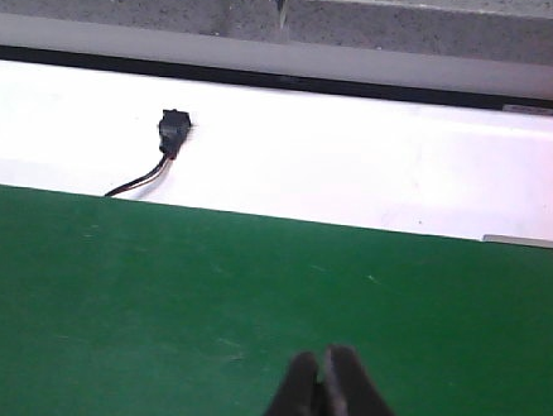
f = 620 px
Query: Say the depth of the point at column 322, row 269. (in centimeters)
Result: About 33.7 centimeters.
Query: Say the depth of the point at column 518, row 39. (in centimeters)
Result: About 42.2 centimeters.
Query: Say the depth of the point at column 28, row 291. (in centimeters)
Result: About 34.6 centimeters.
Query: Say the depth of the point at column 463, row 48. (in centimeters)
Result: About 43.9 centimeters.
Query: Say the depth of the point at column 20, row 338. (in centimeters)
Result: About 33.0 centimeters.
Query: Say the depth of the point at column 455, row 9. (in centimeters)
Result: About 41.9 centimeters.
